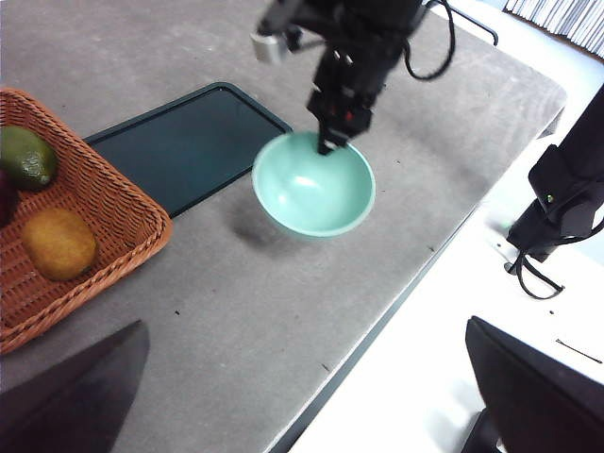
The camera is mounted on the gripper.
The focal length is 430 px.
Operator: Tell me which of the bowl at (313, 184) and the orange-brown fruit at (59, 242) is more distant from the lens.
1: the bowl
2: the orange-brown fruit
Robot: 1
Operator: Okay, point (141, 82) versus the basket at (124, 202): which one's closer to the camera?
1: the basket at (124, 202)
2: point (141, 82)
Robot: 1
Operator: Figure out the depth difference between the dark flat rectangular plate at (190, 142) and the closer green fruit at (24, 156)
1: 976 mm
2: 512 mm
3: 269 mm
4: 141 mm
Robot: 4
